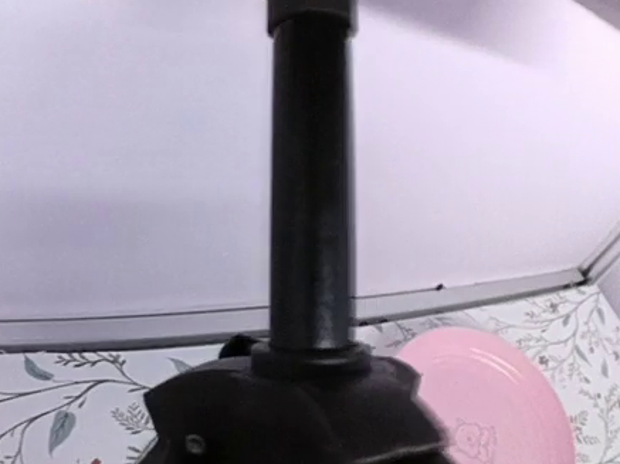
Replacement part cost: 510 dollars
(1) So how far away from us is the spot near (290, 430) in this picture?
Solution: 3.0 inches
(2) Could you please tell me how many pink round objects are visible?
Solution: There is one pink round object visible.
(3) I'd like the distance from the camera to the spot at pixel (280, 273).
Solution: 3.9 inches
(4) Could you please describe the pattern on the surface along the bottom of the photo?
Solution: It has a pattern of leafy branches on a white background.
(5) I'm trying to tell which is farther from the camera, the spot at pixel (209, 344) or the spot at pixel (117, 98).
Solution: The spot at pixel (209, 344)
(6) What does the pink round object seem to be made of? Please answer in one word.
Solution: Plastic
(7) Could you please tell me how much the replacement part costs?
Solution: The replacement part costs 510 dollars.
